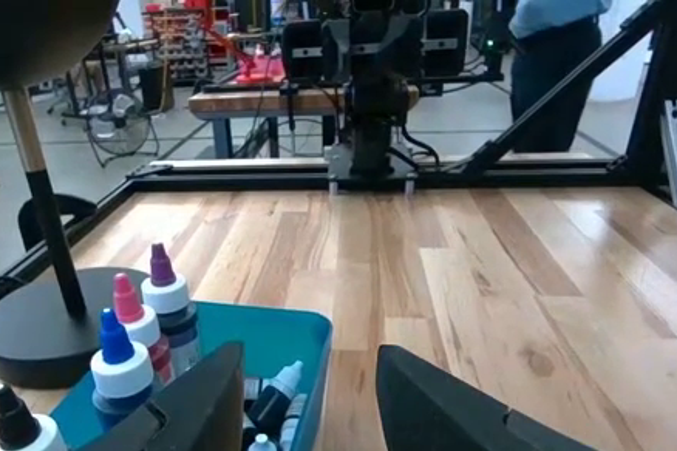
Viewed through the wrist-mounted camera, the white cap @ (121, 379) is displaced vertically from the gripper's boresight by 6.4 cm down.
Laterally, the white cap @ (121, 379) lies away from the gripper tips by 8.0 cm left.
Along where the gripper points, the separation between its tips and the white cap @ (121, 379) is 10.3 cm.
